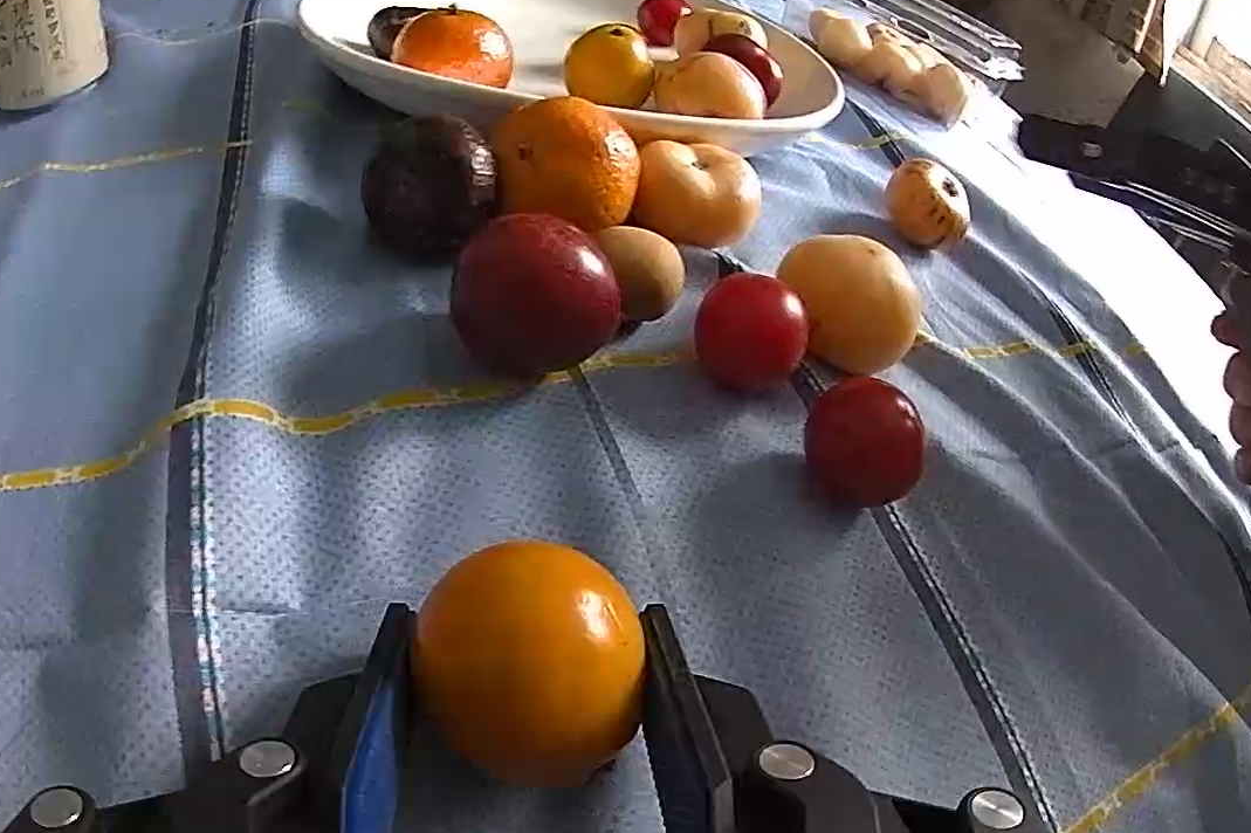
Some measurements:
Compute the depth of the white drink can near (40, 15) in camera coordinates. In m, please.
0.230
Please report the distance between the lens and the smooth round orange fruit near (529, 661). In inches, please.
3.6
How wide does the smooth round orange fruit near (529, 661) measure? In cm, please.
3.3
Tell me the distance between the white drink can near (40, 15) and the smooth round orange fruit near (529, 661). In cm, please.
34.6
